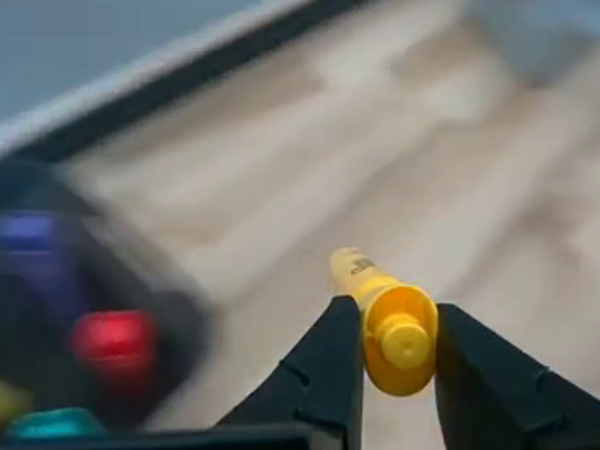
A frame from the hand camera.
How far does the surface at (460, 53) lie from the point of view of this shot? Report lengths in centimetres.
47.8 cm
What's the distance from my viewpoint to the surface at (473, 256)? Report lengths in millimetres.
398 mm
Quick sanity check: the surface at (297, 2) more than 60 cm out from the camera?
nope
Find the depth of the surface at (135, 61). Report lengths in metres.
0.396 m
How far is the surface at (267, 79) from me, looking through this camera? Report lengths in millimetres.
418 mm
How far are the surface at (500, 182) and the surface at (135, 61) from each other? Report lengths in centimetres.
29.7 cm
